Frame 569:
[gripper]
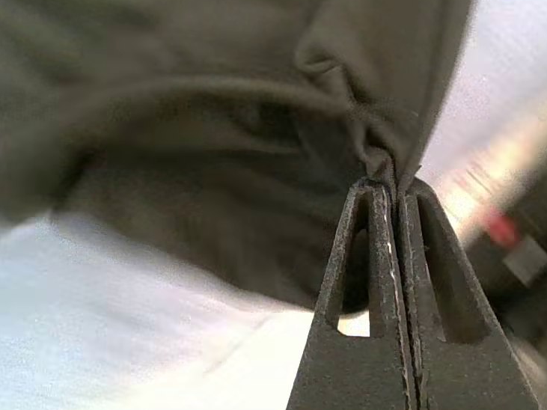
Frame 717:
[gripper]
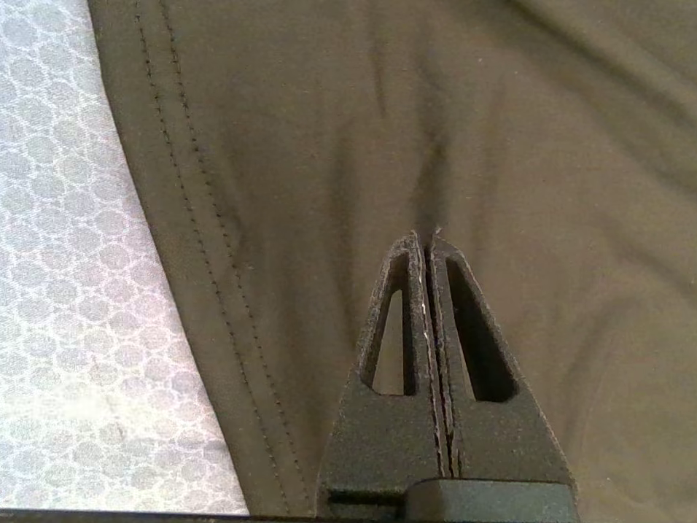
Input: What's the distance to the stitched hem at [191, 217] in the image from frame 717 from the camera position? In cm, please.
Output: 13.8 centimetres.
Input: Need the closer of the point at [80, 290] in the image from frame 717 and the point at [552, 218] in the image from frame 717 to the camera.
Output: Pretty sure it's the point at [80, 290] in the image from frame 717.
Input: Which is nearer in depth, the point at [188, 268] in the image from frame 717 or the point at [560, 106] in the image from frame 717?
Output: The point at [188, 268] in the image from frame 717, it seems.
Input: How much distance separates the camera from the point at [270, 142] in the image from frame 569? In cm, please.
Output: That's 16.8 centimetres.
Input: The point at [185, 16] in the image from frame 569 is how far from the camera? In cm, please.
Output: That's 16.2 centimetres.
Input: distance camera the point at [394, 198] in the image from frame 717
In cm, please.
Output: Its depth is about 15.4 centimetres.
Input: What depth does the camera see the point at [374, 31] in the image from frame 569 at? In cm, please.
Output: Around 15.3 centimetres.
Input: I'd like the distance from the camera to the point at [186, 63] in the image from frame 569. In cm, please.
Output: Looks like 16.3 centimetres.
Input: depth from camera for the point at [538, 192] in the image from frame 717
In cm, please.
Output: It's about 17.2 centimetres away.
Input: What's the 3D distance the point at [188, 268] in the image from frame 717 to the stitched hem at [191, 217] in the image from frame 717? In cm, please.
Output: Best guess: 1.4 centimetres.
